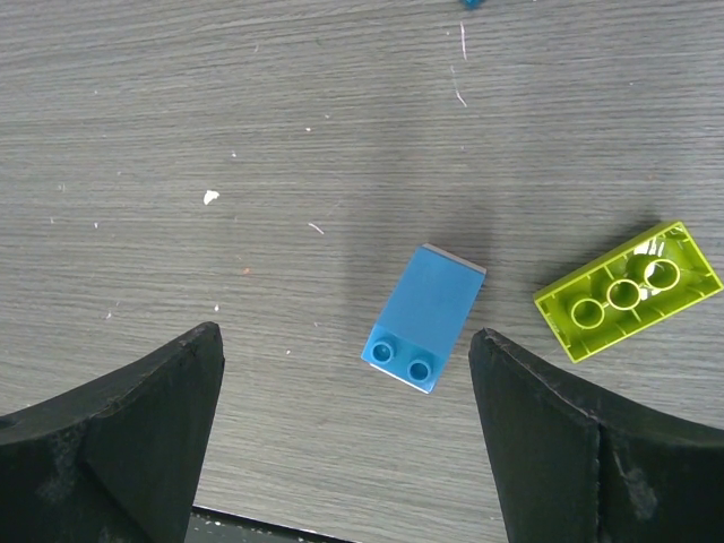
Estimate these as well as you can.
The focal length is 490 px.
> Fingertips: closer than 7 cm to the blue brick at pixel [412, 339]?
Yep.
